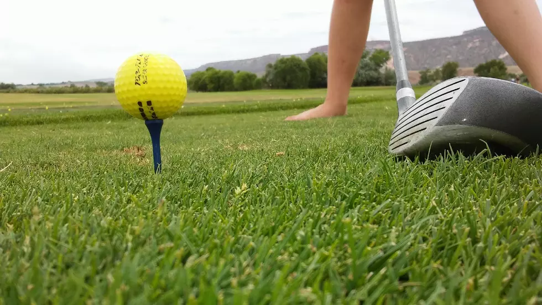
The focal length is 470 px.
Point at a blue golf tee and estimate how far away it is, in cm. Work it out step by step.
Position in the image: (155, 141)
Opposite edges: (154, 119), (158, 172)
Size in pixels = √((158 − 154)² + (172 − 119)²) = 53 px
Real size ≈ 3.1 cm
Distance = focal length × real size ÷ size in pixels = 470 × 3.1 ÷ 53 = 27.5 cm
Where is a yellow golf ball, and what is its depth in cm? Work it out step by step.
Position in the image: (150, 86)
Opposite edges: (115, 77), (186, 95)
Size in pixels = √((186 − 115)² + (95 − 77)²) = 73 px
Real size ≈ 4.3 cm
Distance = focal length × real size ÷ size in pixels = 470 × 4.3 ÷ 73 = 27.7 cm
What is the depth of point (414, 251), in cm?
19.3
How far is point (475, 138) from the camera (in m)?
0.281
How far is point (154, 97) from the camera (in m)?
0.269
